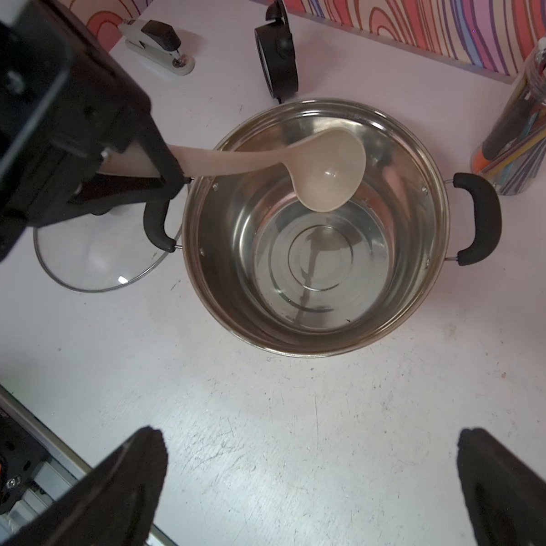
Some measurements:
**Question:** How big is the gap between the gripper tips and the pencil cup, in mm? Roughly is fine.
**Answer:** Approximately 365 millimetres

**Question:** How much higher or lower than the tool line is the spoon, as seen by the wrist camera, in mm? Roughly is fine.
**Answer:** Up: 38 millimetres

**Question:** How far sideways must you move the gripper to be aligned with the spoon, in mm? Roughly is fine.
**Answer:** Right: 5 millimetres

**Question:** The black handle at (487, 209): lateral and vertical shift needed to align the TCP, in mm? Roughly is fine.
**Answer:** Right: 154 millimetres, up: 12 millimetres

**Question:** Along the gripper's pointing direction, how far is the fingertip plane from the black handle at (487, 209), in mm? Roughly is fine.
**Answer:** Approximately 212 millimetres

**Question:** Relative to the gripper, is the steel pot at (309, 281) on the left?
**Answer:** Yes

**Question:** In gripper-forward terms, how far away is the steel pot from the tips, in mm? Roughly is fine.
**Answer:** Approximately 301 millimetres

**Question:** I need the approach-axis distance from the fingertips to the spoon. [mm] Roughly is fine.
**Answer:** Approximately 313 millimetres

